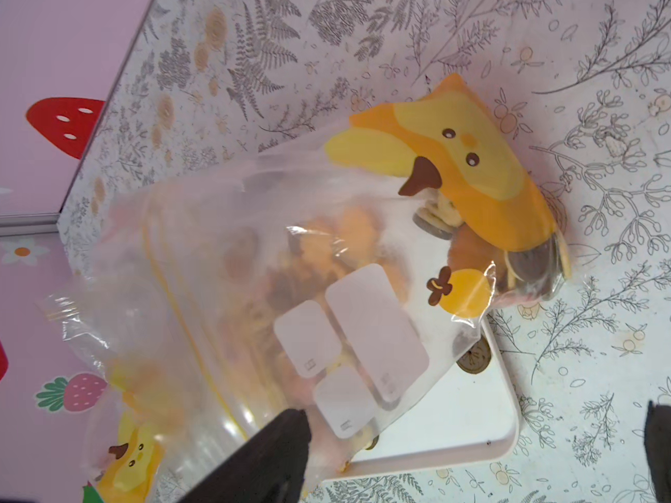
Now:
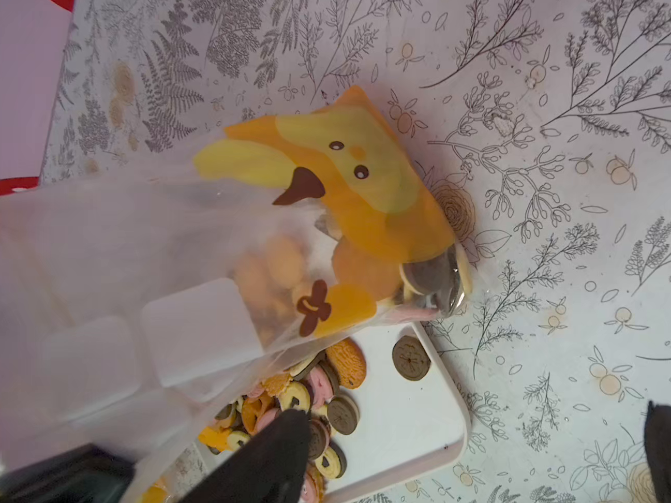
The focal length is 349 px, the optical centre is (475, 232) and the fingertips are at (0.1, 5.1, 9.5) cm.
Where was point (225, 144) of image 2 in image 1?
[352, 132]
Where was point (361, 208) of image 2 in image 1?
[474, 194]
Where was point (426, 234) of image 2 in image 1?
[535, 226]
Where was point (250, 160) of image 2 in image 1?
[377, 151]
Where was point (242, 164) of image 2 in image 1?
[369, 154]
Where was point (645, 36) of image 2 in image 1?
out of view
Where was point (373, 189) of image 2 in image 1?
[485, 177]
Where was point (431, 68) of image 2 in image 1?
[548, 76]
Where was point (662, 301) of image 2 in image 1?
out of view
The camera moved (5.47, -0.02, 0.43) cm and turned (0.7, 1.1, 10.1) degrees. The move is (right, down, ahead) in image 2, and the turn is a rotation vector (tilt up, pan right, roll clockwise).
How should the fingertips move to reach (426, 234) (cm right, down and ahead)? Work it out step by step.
Same point in image 1: (535, 226)
Lens distortion: small
With the camera's turn undone = (535, 226) rotated by (-0.7, -1.1, -10.1) degrees = (527, 220)
Shift in x = 527 - 426 = 101 px
Pixels from centre = 527 - 475 = 52 px
Depth = (focal length · move right - pixels from centre · move ahead) / shift = (349 · 5.47 - 52 · 0.43) / 101 = (1909.03 - 22.36) / 101 = 1886.67 / 101 = 18.7 cm
Right of the camera = (x - centre x) · depth / focal length = (426 - 475) · 18.7 / 349 = -2.6 cm
Down from the camera = (y - centre y) · depth / focal length = (234 - 232) · 18.7 / 349 = 0.1 cm
Offset = (right, down, depth) - fingertips = (-2.6, 0.1, 18.7) - (0.1, 5.1, 9.5) = (-2.7, -5.0, 9.2) cm
Between the fingers? no
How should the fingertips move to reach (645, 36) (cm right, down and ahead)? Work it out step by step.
Same point in image 1: out of view, so can't triangulate
Depth by eye ≈ 17.3 cm
Right of the camera ≈ 8.5 cm
Down from the camera ≈ -9.1 cm
Offset = (right, down, depth) - fingertips = (8.5, -9.1, 17.3) - (0.1, 5.1, 9.5) = (8.4, -14.2, 7.8) cm
Between the fingers? no
